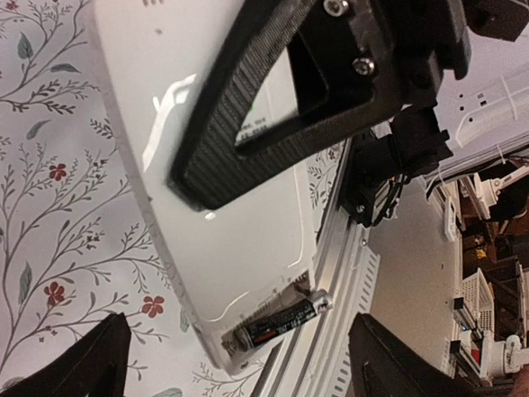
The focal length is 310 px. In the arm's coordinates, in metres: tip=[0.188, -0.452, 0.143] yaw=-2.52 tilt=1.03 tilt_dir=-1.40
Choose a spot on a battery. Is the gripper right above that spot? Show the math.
Battery: pixel (265, 329)
Where the gripper would land: (232, 334)
Gap right in the picture ≈ 0.017 m
Gap up in the picture ≈ 0.001 m
Picture right, in the arm's axes = (cos(yaw), sin(yaw)) = (cos(-2.52), sin(-2.52)) = (-0.813, -0.582)
Picture up, in the arm's axes = (-sin(yaw), cos(yaw)) = (0.582, -0.813)
Move = gap right * picture right + gap up * picture up = 0.017 * (-0.813, -0.582) + 0.001 * (0.582, -0.813) = (-0.013, -0.011) m
Goal = tip + move = (0.188, -0.452) + (-0.013, -0.011) = (0.175, -0.463) m
Length of the move = sqrt((-0.013)^2 + (-0.011)^2) = 0.017 m
Lined up (within 0.02 m)? 0.017 < 0.02, so yes
